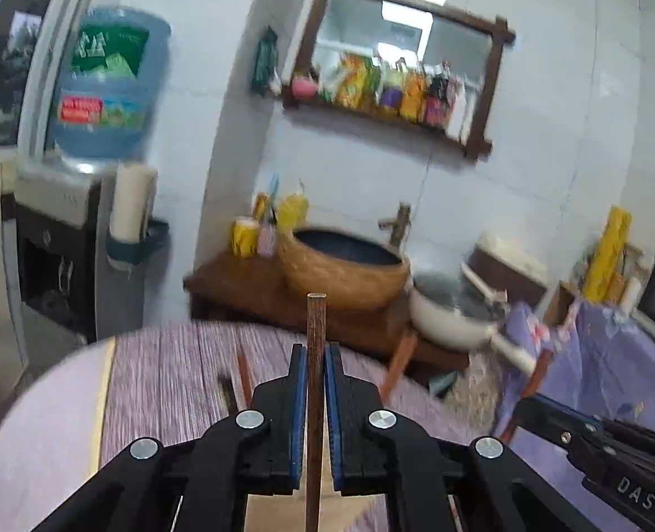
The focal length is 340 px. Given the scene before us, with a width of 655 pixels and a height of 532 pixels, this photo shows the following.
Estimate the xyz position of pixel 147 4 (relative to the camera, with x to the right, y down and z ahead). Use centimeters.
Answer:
(-51.6, -76.7, 67.7)

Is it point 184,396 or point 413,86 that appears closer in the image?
point 184,396

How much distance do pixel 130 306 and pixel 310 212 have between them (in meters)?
0.68

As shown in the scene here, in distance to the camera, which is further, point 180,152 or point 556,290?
point 556,290

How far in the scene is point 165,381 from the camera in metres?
0.47

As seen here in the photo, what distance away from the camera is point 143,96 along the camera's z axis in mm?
667

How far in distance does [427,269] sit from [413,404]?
70.3cm

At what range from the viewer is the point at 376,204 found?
1.17m

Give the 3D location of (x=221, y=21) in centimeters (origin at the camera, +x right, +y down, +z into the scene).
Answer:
(-26.8, -63.1, 68.8)

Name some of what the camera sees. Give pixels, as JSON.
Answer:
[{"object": "dark wooden chopstick", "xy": [314, 421]}]

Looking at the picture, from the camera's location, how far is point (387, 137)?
110.5 centimetres

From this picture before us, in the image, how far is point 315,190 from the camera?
3.882 feet

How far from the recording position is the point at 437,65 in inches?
38.04

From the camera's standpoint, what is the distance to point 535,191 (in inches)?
42.71

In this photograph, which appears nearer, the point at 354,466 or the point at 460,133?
the point at 354,466

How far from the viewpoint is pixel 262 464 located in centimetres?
6.3

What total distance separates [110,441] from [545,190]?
1419mm

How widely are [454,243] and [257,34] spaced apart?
94.4 centimetres
